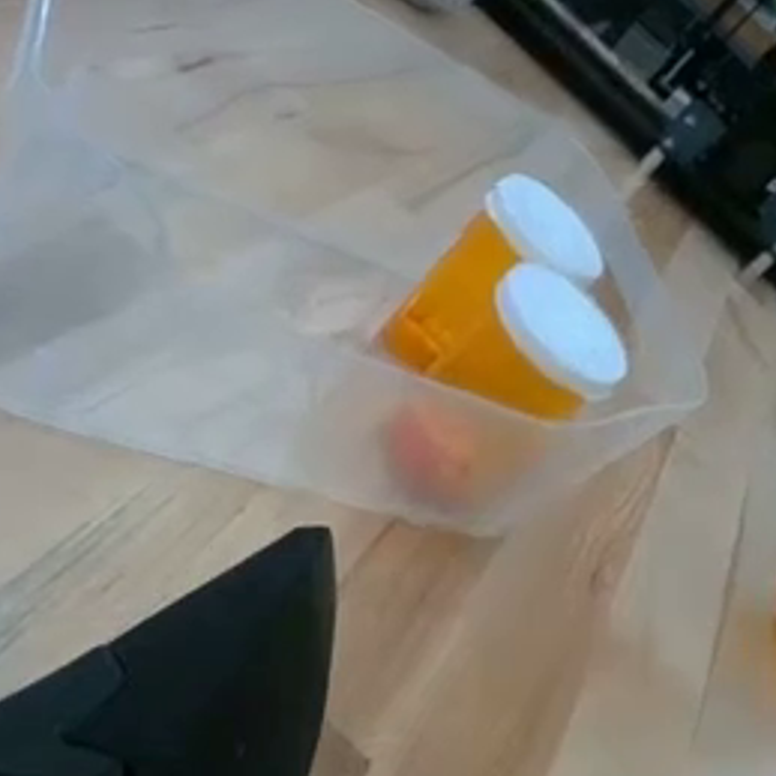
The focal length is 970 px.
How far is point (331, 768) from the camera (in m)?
0.22
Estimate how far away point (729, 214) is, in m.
0.70
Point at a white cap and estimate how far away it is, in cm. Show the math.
Location: (555, 325)
Edge pixels: (506, 275), (616, 385)
Span in pixels = sqrt((616 - 506)**2 + (385 - 275)**2) = 156 px
True span ~ 4.4 cm
Distance = focal length * true span / span in pixels = 970 * 4.4 / 156 = 27.4 cm
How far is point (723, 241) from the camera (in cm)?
70.8
